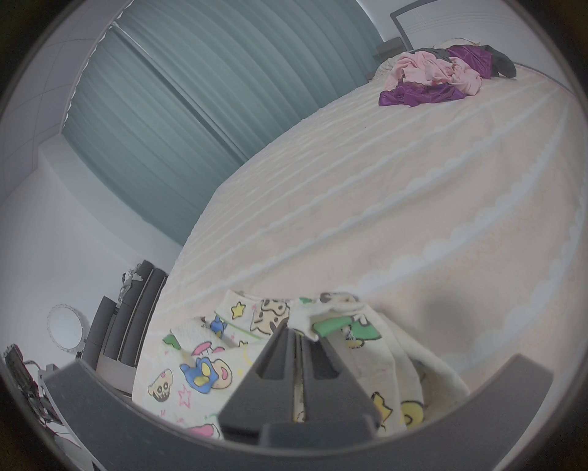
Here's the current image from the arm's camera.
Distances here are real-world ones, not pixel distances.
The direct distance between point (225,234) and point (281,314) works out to 12.2 inches.
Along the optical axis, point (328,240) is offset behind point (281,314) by 1.4 inches.
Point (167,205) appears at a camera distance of 62.9 inches.
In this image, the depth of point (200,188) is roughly 61.3 inches.
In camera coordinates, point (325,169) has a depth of 11.2 inches.
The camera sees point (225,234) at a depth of 15.4 inches.
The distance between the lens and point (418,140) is 6.9 inches.
